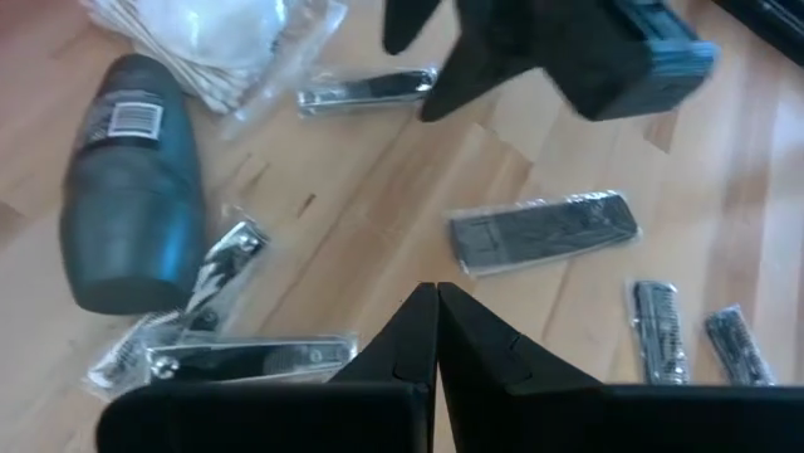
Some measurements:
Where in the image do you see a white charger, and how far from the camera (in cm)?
white charger not visible

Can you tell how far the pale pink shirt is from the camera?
no pale pink shirt visible

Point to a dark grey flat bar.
(543, 230)

